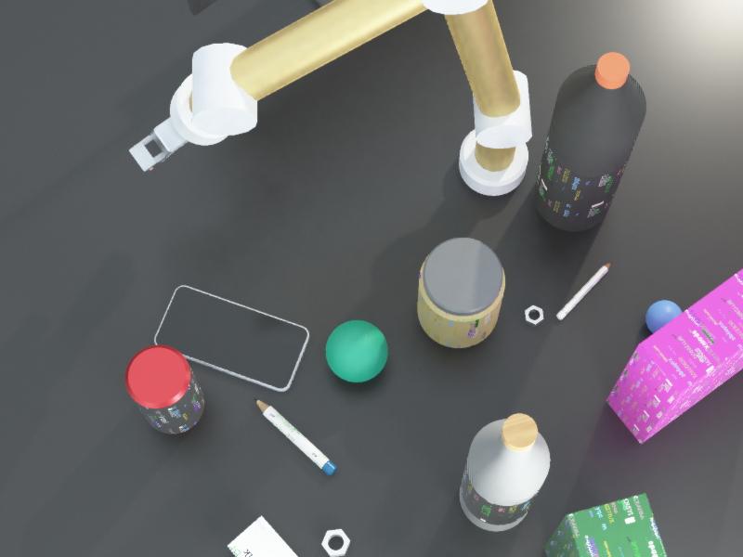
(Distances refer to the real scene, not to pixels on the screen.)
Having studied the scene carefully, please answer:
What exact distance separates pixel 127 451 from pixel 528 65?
0.641 meters

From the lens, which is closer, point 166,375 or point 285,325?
point 166,375

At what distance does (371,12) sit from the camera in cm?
121.7

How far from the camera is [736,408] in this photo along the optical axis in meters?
1.526

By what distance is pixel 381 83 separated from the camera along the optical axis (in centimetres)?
166.0

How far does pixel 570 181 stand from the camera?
1.472 m

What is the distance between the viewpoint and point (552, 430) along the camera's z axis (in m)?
1.520

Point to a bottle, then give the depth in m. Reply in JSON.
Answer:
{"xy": [589, 143], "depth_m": 1.378}

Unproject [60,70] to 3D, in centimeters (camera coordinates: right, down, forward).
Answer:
(-36.6, -24.6, 167.0)

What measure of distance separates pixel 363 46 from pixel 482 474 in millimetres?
598

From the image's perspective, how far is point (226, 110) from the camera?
1252 mm

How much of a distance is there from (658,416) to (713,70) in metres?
0.474

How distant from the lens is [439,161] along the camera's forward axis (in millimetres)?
1626

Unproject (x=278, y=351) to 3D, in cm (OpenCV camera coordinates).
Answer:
(-10.2, 8.0, 154.5)

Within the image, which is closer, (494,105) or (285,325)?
(494,105)

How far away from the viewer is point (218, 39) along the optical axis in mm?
1681

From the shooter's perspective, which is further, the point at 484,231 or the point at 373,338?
the point at 484,231

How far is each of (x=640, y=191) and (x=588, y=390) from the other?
0.243 m
